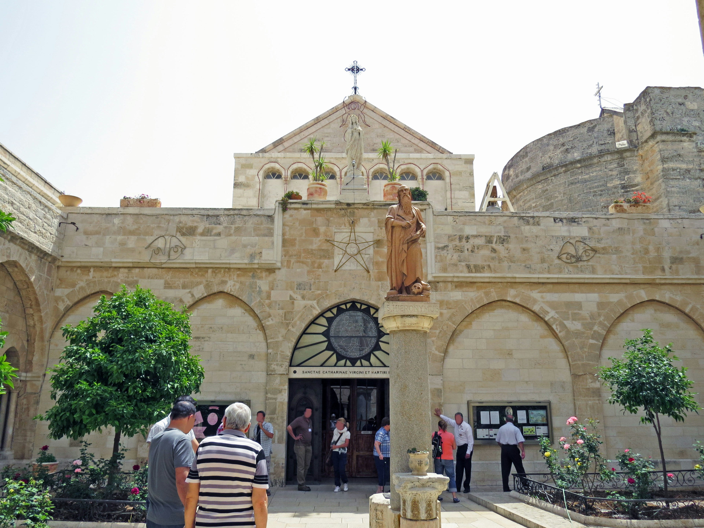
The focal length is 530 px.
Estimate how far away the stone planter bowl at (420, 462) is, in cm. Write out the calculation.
Edges: (418, 452), (418, 475)
Actual span ~ 28.2 cm
Apparent span = 475 - 452 = 23 px
Distance = focal length * actual span / apparent span = 530 * 28.2 / 23 = 649.8 cm
